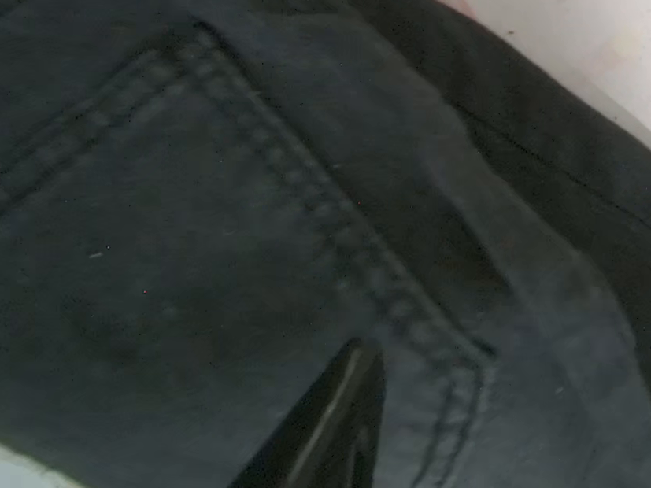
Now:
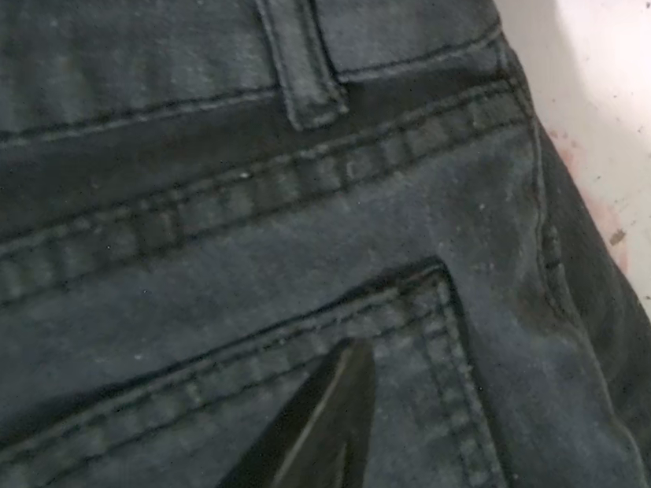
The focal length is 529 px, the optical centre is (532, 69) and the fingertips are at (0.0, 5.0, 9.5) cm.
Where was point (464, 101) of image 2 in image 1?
out of view
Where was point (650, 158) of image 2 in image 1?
out of view
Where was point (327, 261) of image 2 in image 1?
[76, 46]
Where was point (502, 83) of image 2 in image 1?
out of view
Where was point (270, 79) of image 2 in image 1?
out of view
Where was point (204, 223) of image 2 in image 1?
out of view
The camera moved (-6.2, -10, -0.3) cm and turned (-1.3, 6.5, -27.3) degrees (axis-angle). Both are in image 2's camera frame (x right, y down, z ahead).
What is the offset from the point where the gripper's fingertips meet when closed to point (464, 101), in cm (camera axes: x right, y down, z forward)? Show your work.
In image 1: out of view, so can't triangulate
Estimated depth ≈ 13.2 cm
Right of the camera = (x − centre x) × depth / focal length = (464 − 532) × 13.2 / 529 = -1.7 cm
Down from the camera = (y − centre y) × depth / focal length = (101 − 69) × 13.2 / 529 = 0.8 cm
Offset = (right, down, depth) − fingertips = (-1.7, 0.8, 13.2) − (0.0, 5.0, 9.5) = (-1.7, -4.2, 3.7) cm
Is that point where the fingertips would close? no
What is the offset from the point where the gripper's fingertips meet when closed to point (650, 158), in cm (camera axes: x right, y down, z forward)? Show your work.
In image 1: out of view, so can't triangulate
Estimated depth ≈ 17.5 cm
Right of the camera = (x − centre x) × depth / focal length = (650 − 532) × 17.5 / 529 = 3.9 cm
Down from the camera = (y − centre y) × depth / focal length = (158 − 69) × 17.5 / 529 = 2.9 cm
Offset = (right, down, depth) − fingertips = (3.9, 2.9, 17.5) − (0.0, 5.0, 9.5) = (3.9, -2.1, 8.0) cm
Is that point where the fingertips would close? no
